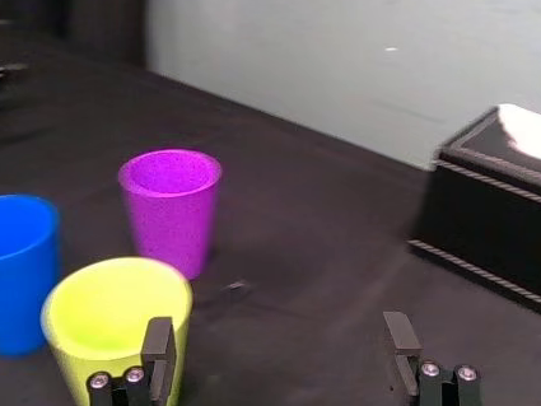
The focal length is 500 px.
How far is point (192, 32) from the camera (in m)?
1.054
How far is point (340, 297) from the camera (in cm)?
36.1
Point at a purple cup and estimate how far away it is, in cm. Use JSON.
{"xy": [187, 176], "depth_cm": 37.0}
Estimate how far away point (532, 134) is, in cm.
36.1
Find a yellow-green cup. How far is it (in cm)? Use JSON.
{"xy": [97, 313], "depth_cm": 25.6}
